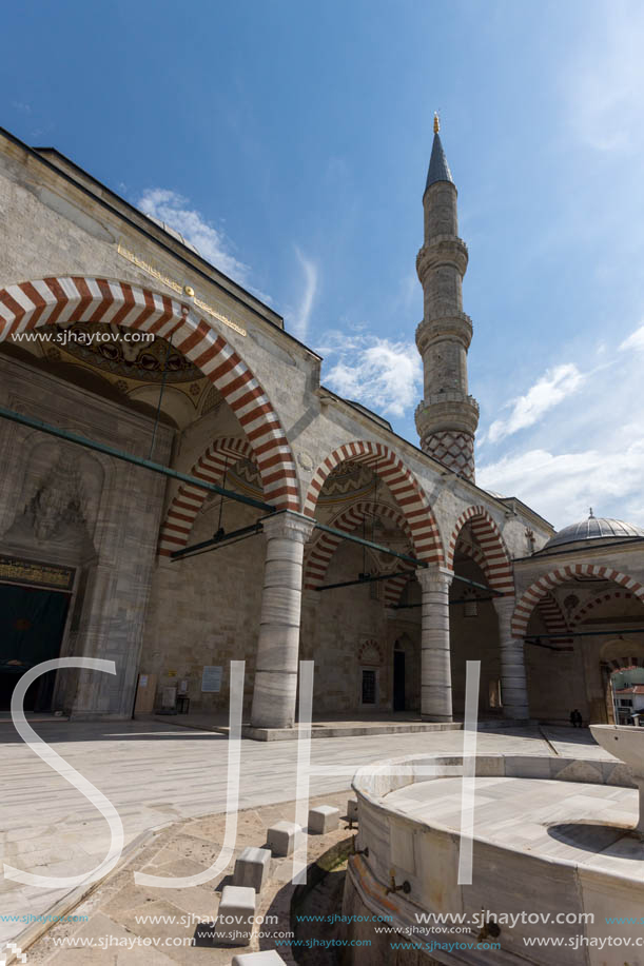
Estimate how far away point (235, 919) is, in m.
1.924
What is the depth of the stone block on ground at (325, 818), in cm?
327.4
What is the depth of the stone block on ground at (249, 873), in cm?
229.9
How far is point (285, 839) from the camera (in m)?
2.834
